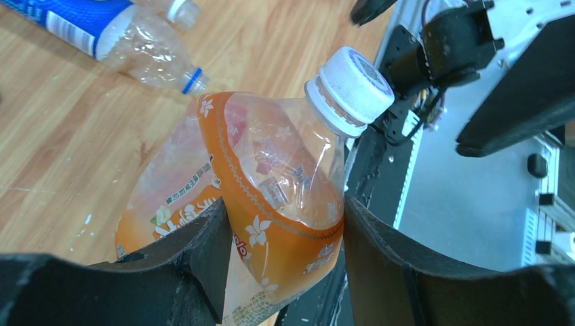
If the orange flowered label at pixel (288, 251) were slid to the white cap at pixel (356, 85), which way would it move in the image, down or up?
Up.

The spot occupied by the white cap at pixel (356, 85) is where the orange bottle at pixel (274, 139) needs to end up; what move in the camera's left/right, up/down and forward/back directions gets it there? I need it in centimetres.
Right: 2.9 centimeters, up: 1.7 centimeters, back: 2.0 centimeters.

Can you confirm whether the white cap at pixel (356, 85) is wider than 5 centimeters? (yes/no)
No.

